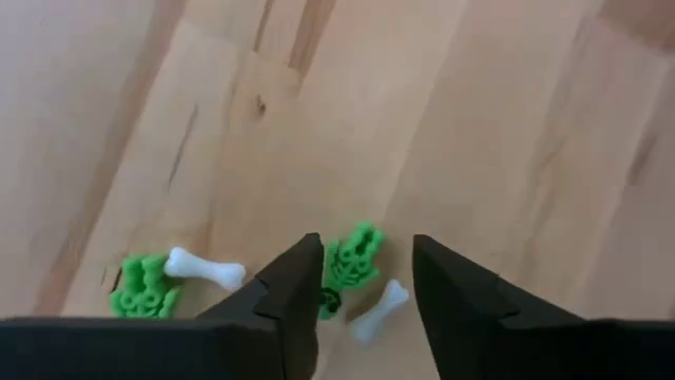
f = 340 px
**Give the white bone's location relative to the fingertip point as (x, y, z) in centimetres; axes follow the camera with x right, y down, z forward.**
0.4, 2.3, 1.2

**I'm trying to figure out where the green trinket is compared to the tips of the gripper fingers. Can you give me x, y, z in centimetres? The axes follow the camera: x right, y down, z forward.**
-0.6, 0.3, -0.1

